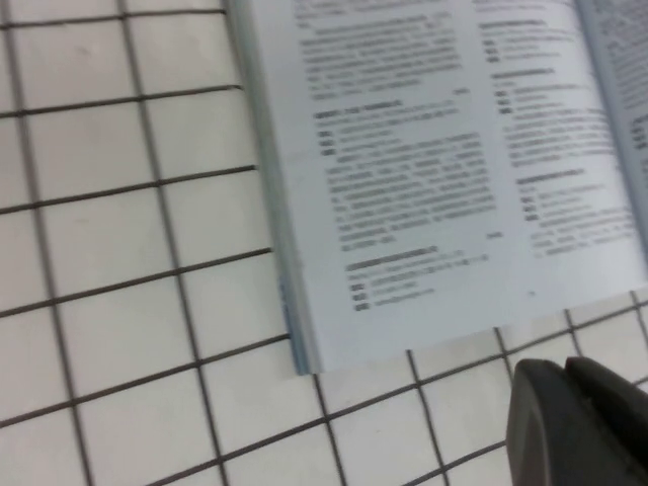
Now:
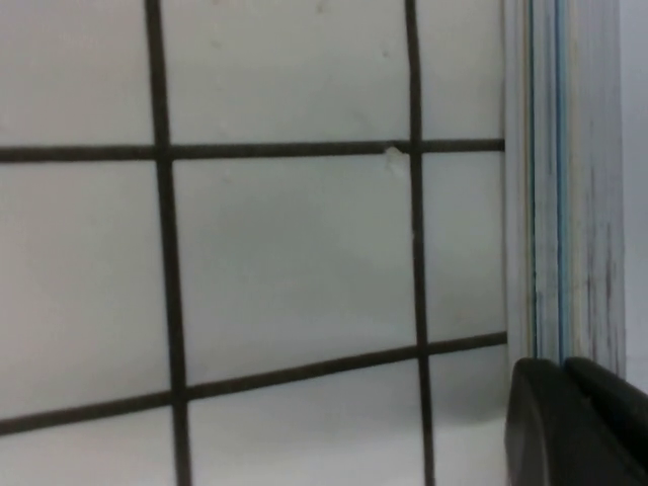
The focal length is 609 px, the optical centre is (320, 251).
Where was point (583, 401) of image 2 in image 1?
on the gripper
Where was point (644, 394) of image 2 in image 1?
on the gripper
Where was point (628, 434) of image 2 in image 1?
on the gripper
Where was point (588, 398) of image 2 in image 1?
on the gripper
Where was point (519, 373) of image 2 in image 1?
on the gripper
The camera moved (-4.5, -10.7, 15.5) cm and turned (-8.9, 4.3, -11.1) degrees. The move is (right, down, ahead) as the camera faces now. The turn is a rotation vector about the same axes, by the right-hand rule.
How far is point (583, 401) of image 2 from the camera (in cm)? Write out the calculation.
Match in image 1: it moves with the camera, so can't triangulate
Estimated depth ≈ 9.3 cm
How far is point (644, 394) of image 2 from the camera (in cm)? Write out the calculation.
Match in image 1: it moves with the camera, so can't triangulate
Estimated depth ≈ 9.6 cm
